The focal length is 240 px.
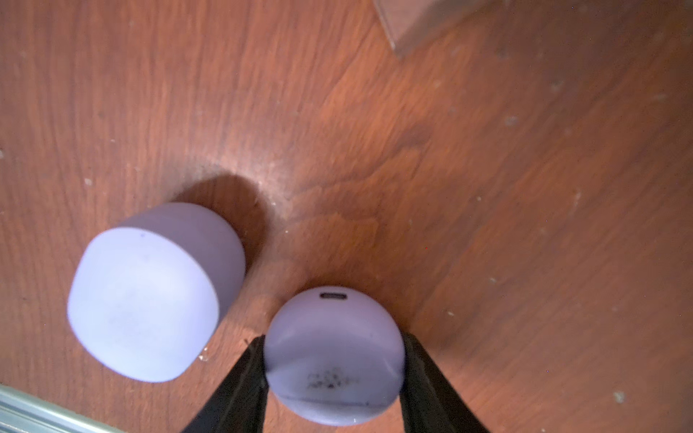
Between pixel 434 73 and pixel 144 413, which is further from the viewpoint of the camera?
pixel 144 413

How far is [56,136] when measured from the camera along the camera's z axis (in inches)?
3.04

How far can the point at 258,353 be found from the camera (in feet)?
0.282

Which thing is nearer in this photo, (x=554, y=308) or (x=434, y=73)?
(x=434, y=73)

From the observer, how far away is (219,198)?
0.080 meters

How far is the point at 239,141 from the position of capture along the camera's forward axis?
0.240 feet

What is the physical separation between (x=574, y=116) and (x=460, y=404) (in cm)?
7.5

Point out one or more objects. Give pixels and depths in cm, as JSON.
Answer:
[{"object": "round lavender earphone case", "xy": [334, 359], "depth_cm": 7.2}, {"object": "oval lavender case", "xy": [149, 295], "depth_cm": 6.6}]

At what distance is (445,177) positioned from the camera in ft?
0.236

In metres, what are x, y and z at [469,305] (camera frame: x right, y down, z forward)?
(0.048, 0.031, 0.087)

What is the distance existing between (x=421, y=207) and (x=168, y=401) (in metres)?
0.153

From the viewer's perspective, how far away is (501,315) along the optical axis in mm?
87

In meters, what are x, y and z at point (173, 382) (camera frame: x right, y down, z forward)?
(-0.079, 0.077, 0.118)

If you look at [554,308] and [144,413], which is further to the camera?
[144,413]

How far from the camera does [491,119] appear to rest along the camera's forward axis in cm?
6.6

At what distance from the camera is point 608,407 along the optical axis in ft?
0.324

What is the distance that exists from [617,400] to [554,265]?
70mm

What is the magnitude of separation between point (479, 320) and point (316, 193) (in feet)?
0.242
